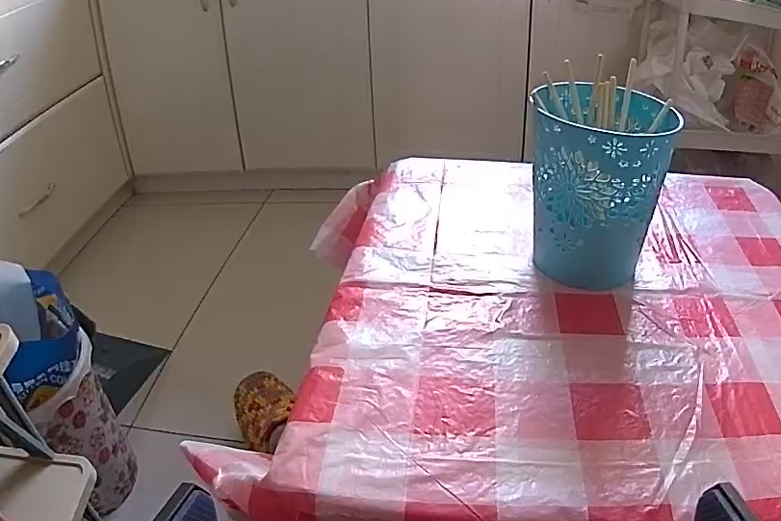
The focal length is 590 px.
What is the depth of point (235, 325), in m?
1.15
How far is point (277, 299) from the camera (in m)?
1.22
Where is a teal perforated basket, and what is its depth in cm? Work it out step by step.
Position in the image: (598, 181)
Endpoints: (533, 185), (661, 185)
Apparent size = 661 - 533 = 128 px
Physical size ~ 10.8 cm
Depth = focal length * physical size / apparent size = 590 * 10.8 / 128 = 49.8 cm
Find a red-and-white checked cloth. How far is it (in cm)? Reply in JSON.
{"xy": [502, 451], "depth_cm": 38.4}
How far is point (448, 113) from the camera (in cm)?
138.8
